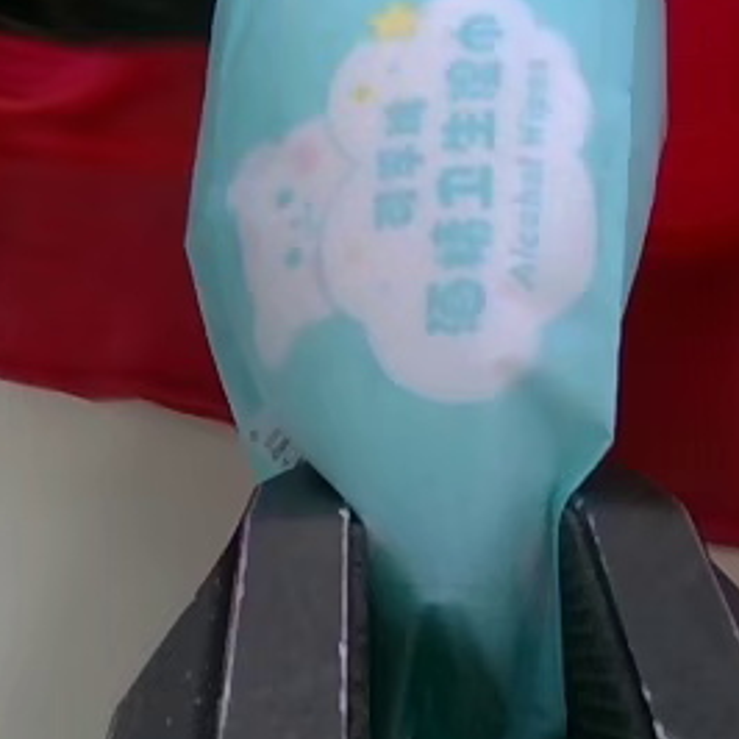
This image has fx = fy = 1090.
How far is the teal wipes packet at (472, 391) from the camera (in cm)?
9.2
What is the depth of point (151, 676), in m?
0.07
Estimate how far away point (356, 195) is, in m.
0.09
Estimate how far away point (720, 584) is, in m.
0.07
